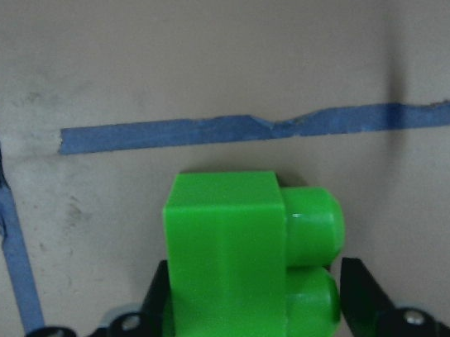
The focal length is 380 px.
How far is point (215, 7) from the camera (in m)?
0.132
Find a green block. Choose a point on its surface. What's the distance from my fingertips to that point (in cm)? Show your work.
Where the fingertips would meet: pixel (259, 277), depth ≈ 16.0 cm
Green block: pixel (239, 230), depth ≈ 11.8 cm
Forward = object depth - fingertip depth = 11.8 - 16.0 = -4.2 cm
Right of the fingertips ≈ -0.9 cm
Down from the fingertips ≈ -3.0 cm
Distance = √(forward² + right² + down²) = √((-4.2)² + (-0.9)² + (-3.0)²) = 5.2 cm
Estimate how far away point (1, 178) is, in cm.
15.0
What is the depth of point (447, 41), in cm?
13.3
